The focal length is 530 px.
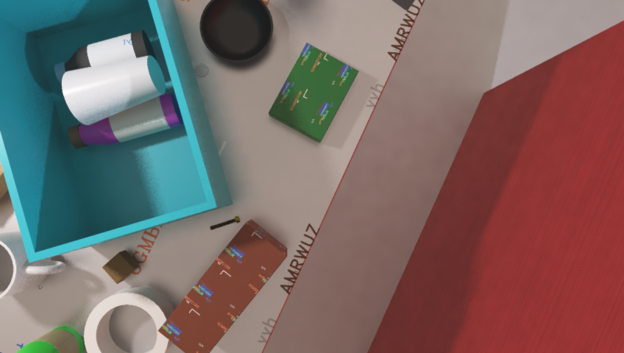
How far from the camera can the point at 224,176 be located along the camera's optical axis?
0.721 meters

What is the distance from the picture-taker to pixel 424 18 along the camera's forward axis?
1532mm

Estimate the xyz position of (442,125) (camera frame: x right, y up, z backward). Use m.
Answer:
(0.378, 0.148, -1.524)

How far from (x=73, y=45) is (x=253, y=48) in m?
0.245

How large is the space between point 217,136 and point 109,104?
0.499 ft

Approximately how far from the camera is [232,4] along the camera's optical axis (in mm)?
723

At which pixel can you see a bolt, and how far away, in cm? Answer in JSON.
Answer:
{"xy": [225, 223], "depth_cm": 71.5}

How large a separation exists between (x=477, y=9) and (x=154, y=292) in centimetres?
126.6

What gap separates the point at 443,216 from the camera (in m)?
1.376

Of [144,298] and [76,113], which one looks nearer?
[76,113]

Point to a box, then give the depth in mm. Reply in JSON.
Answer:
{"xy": [224, 290], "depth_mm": 622}

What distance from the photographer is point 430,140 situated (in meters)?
1.520

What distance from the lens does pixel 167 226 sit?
28.28 inches

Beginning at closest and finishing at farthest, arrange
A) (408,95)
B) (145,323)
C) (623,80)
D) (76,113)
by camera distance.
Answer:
(76,113) → (145,323) → (623,80) → (408,95)

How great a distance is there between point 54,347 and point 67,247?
17.2cm

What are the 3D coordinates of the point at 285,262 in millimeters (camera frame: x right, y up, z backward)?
(-37, -119, -724)

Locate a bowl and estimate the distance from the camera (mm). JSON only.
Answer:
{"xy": [236, 29], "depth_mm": 728}

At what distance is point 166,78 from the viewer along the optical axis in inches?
28.44

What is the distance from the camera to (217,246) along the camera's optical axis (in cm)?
72.0
